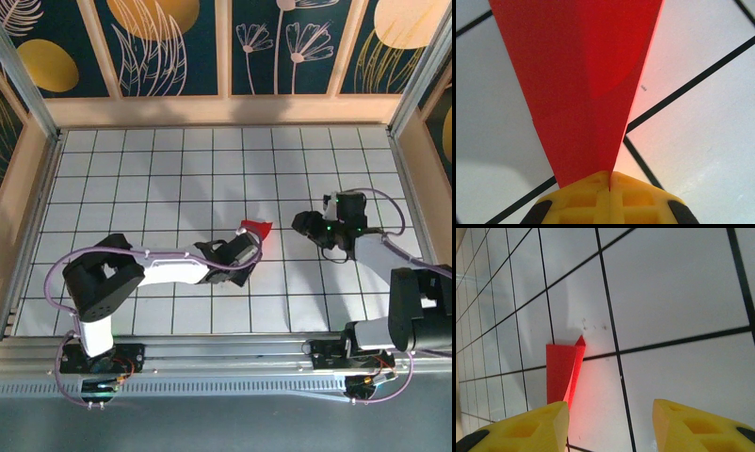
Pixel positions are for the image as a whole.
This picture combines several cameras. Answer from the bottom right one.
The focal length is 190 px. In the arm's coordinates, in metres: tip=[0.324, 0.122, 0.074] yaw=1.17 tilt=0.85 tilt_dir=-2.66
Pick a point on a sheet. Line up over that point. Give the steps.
Sheet: at (561, 372)
Where the gripper would land: (664, 388)
Offset right in the image ≈ -0.123 m
Offset up in the image ≈ 0.004 m
Image right, in the arm's axes = (cos(yaw), sin(yaw)) = (cos(1.17), sin(1.17)) = (0.390, 0.921)
Image up, in the arm's axes = (-sin(yaw), cos(yaw)) = (-0.921, 0.390)
Move = offset right · image right + offset up · image up = -0.123 · (0.390, 0.921) + 0.004 · (-0.921, 0.390) = (-0.052, -0.112) m
New position = tip + move = (0.324, 0.122) + (-0.052, -0.112) = (0.272, 0.010) m
Distance to move = √((-0.052)² + (-0.112)²) = 0.123 m
Already lined up (within 0.02 m)? 0.123 ≥ 0.02, so no
